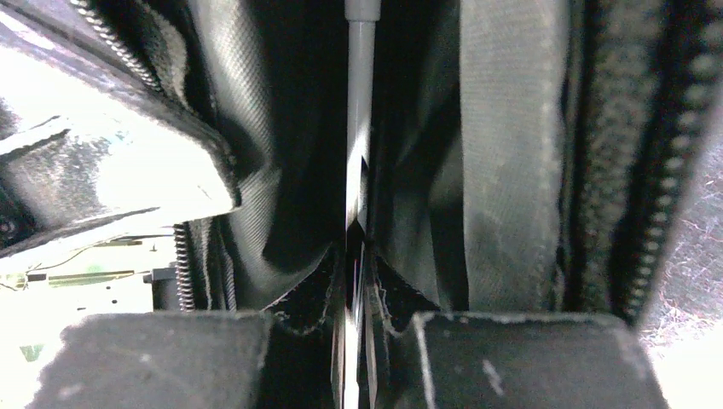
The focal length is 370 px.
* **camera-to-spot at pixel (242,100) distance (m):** 0.07
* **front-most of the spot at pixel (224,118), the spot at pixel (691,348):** spot at pixel (224,118)
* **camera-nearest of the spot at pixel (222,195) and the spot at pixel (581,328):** spot at pixel (581,328)
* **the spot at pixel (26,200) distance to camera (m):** 0.08
